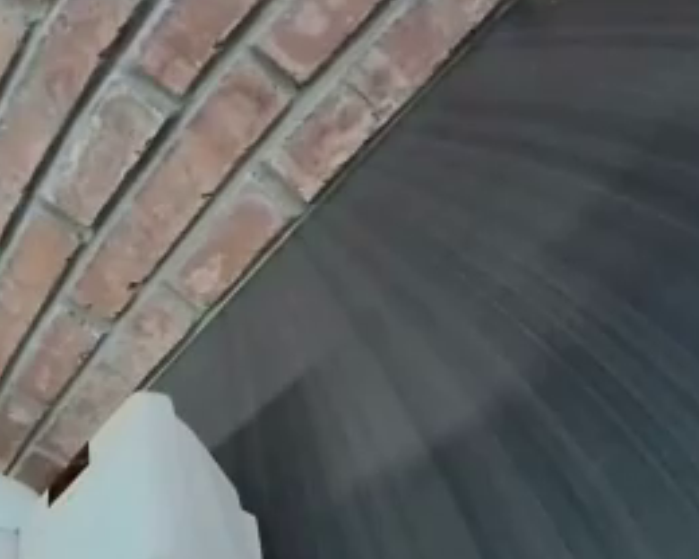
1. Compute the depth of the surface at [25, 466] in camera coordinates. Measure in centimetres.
Roughly 33.0 cm.
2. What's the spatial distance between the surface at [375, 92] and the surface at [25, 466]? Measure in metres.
Roughly 0.517 m.
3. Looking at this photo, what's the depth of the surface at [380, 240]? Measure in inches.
Roughly 9.1 in.
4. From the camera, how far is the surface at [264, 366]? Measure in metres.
Roughly 0.225 m.
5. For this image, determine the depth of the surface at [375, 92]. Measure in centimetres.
Roughly 32.6 cm.
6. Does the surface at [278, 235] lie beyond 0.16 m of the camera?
Yes.
